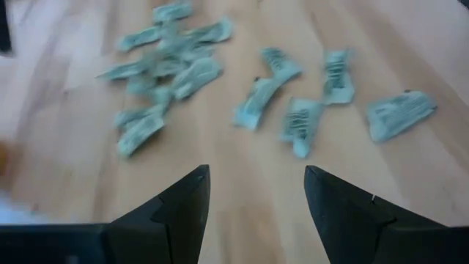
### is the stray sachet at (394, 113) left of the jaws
no

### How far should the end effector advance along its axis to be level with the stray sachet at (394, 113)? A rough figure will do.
0.08 m

